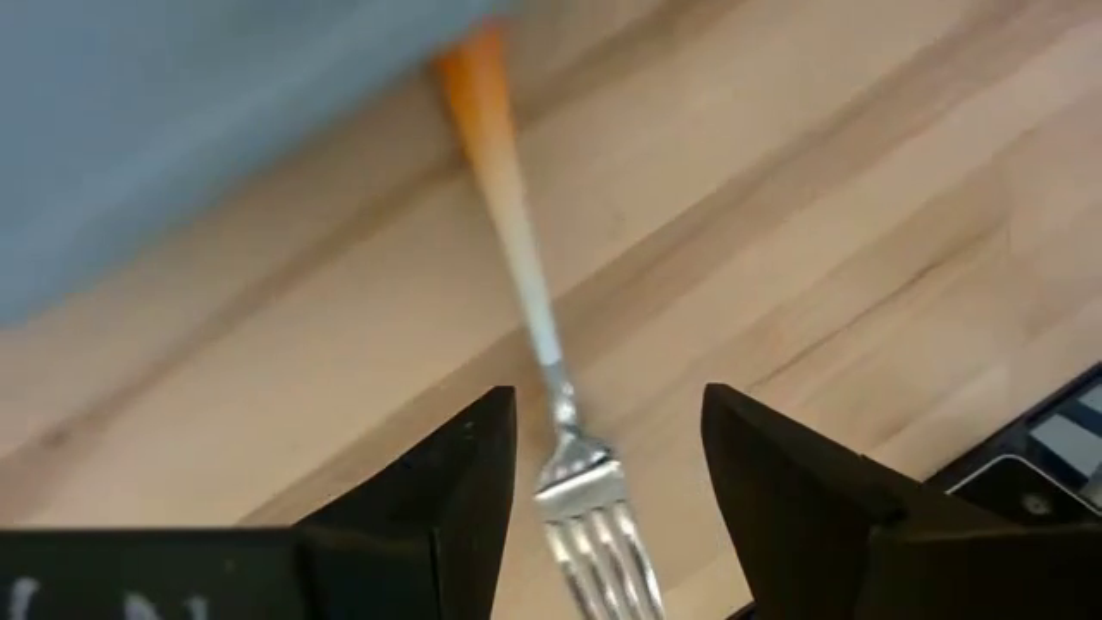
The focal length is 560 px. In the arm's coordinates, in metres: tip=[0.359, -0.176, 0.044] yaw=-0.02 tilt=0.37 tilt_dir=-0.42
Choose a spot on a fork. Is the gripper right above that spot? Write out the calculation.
Fork: pixel (538, 328)
Where the gripper would land: (543, 322)
Gap right in the picture ~ -0.001 m
Gap up in the picture ~ -0.001 m
Picture right, in the arm's axes = (cos(yaw), sin(yaw)) = (cos(-0.02), sin(-0.02)) = (1.000, -0.020)
Picture up, in the arm's axes = (-sin(yaw), cos(yaw)) = (0.020, 1.000)
Move = gap right * picture right + gap up * picture up = -0.001 * (1.000, -0.020) + (-0.001) * (0.020, 1.000) = (-0.001, -0.001) m
Target = tip + move = (0.359, -0.176) + (-0.001, -0.001) = (0.358, -0.177) m
Distance to move = sqrt((-0.001)**2 + (-0.001)**2) = 0.001 m
Lined up (within 0.02 m)? 0.001 < 0.02, so yes
